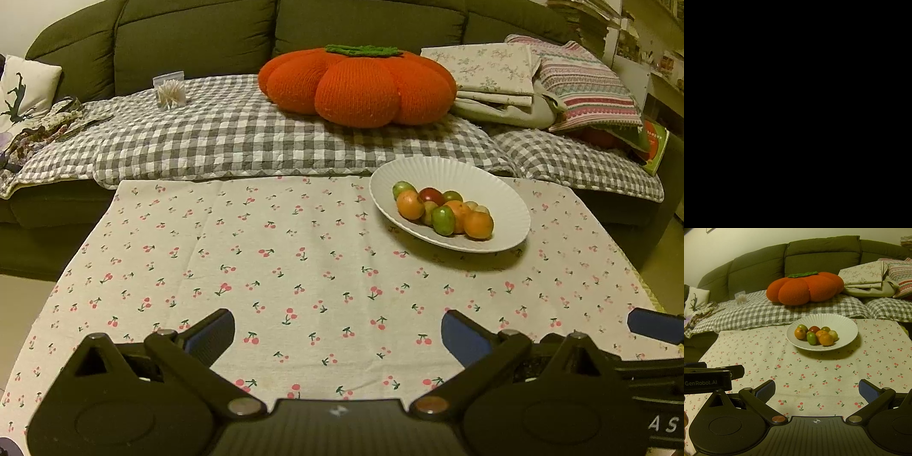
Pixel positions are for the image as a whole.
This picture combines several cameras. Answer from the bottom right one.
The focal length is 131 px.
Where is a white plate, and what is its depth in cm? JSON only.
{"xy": [845, 326], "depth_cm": 41.3}
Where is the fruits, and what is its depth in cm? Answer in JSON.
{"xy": [815, 335], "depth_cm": 35.6}
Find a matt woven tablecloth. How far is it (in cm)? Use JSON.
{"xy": [817, 368], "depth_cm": 31.4}
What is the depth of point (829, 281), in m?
0.475
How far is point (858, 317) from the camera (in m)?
0.458
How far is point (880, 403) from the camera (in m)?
0.070
